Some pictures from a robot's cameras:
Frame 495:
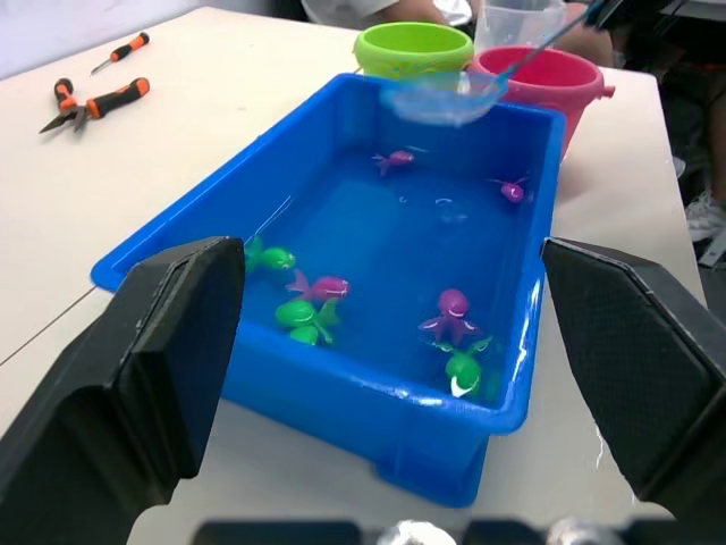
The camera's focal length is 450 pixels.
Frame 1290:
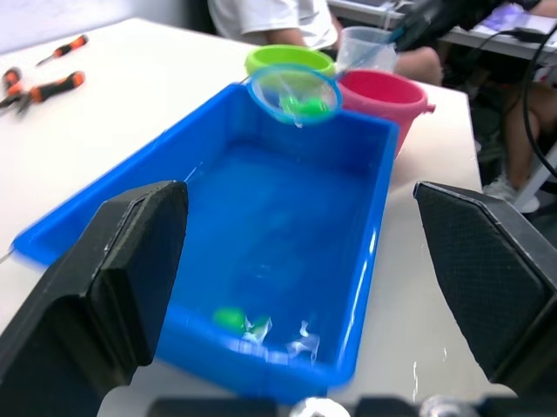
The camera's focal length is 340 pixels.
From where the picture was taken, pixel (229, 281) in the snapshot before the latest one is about 3.4 inches away.
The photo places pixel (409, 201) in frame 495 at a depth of 13.9 inches.
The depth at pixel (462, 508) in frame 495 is 7.6 inches.
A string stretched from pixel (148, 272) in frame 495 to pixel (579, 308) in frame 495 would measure 3.0 inches.
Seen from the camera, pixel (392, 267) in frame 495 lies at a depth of 11.2 inches.
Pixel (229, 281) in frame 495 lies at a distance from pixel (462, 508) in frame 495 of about 6.4 inches.
